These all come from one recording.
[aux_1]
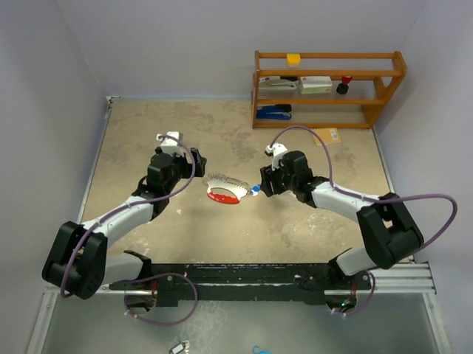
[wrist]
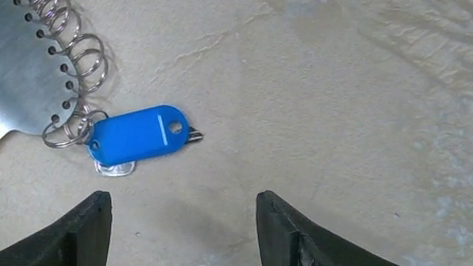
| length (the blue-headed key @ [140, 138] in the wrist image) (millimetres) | 50 |
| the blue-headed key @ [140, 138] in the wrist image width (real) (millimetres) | 22 |
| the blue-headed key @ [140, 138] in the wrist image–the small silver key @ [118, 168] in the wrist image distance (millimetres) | 20 |
